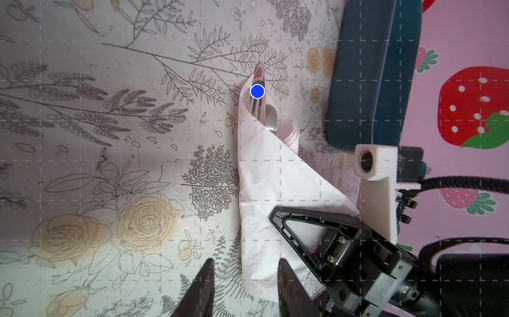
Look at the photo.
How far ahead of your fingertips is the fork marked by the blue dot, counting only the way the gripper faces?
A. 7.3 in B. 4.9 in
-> B
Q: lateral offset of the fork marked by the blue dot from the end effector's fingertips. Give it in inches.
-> Right 0.5 in.
